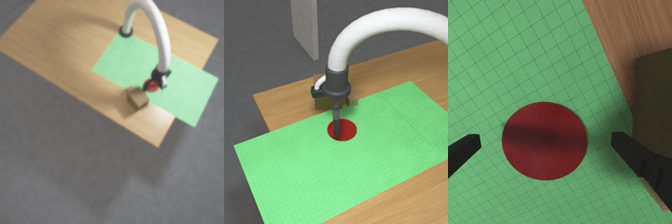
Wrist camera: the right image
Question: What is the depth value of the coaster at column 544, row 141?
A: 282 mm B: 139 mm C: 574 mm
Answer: B

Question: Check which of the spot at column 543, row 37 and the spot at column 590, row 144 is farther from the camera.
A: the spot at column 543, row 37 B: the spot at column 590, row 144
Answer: B

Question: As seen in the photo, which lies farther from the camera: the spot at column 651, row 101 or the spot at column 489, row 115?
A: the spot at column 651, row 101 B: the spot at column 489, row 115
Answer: B

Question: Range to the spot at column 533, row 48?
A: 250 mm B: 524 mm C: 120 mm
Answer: C

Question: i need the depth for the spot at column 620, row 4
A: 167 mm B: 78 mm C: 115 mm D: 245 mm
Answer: C

